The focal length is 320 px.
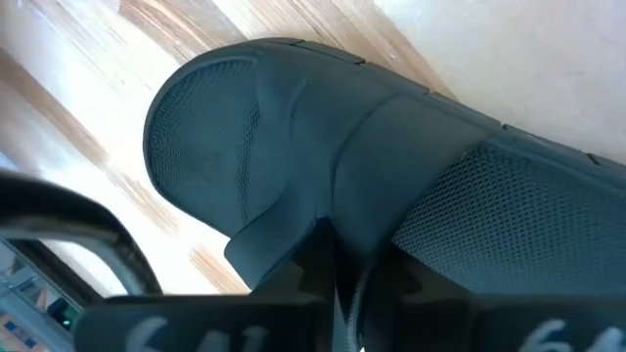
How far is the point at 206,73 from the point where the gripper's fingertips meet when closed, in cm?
8.1

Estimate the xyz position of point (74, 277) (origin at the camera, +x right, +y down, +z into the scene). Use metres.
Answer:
(-0.254, 0.104, 0.331)

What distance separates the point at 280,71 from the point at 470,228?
0.270 ft

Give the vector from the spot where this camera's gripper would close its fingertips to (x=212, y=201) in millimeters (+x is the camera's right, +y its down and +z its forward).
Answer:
(-59, -8, 42)

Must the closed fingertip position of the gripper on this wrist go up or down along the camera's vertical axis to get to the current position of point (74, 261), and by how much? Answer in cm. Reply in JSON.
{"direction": "down", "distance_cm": 6.2}

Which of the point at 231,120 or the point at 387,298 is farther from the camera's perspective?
the point at 231,120

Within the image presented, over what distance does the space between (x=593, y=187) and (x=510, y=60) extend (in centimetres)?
4.3

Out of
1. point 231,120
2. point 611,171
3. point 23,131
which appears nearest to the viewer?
point 611,171

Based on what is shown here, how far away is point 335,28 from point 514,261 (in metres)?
0.097

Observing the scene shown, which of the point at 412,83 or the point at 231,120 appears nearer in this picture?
the point at 412,83

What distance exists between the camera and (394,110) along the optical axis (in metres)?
0.095

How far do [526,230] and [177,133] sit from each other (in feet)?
0.455

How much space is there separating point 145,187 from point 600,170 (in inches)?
8.62

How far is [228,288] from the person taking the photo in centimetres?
22.8

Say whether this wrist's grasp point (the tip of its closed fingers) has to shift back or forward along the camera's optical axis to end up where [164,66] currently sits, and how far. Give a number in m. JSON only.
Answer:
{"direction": "forward", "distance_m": 0.034}

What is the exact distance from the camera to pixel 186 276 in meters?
0.243

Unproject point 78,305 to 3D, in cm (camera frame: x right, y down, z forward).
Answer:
(-24.5, 13.1, 32.4)

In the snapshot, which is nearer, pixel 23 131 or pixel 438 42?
pixel 438 42

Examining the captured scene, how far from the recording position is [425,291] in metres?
0.059

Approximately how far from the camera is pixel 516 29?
0.298 ft

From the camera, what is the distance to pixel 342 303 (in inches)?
3.65

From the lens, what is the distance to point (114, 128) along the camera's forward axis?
7.13 inches

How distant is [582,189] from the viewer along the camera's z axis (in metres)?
0.087

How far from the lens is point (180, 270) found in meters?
0.242

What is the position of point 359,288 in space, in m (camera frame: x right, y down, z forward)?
(0.012, 0.029, 0.083)

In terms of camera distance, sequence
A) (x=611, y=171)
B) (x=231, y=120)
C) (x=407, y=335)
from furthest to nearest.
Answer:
(x=231, y=120)
(x=611, y=171)
(x=407, y=335)

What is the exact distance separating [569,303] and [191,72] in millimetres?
133
